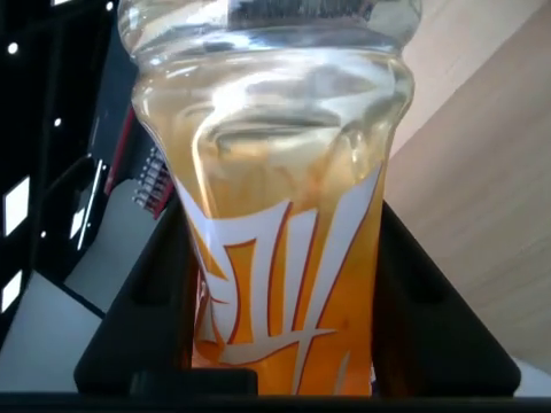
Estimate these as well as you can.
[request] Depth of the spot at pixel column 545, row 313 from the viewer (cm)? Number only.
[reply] 21.7
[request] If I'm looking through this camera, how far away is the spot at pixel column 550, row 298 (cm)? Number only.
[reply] 21.8
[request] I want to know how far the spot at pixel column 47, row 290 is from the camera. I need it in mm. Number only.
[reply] 614
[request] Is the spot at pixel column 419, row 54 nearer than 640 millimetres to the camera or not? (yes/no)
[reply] Yes
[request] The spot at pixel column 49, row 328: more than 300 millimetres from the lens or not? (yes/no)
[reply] Yes
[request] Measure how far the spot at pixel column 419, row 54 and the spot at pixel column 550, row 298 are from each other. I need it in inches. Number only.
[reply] 10.4
